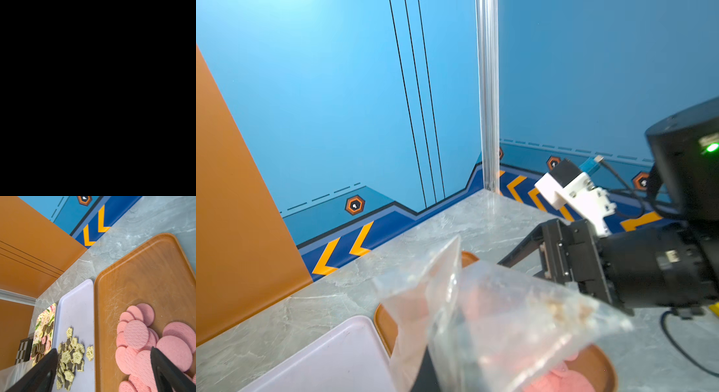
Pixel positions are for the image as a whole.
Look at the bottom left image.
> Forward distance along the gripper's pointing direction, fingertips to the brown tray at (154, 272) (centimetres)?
roughly 15.0cm
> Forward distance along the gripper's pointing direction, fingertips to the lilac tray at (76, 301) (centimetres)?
roughly 27.6cm
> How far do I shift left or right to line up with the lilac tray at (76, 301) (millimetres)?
left 104mm
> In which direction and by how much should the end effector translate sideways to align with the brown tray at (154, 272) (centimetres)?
right 9.8cm
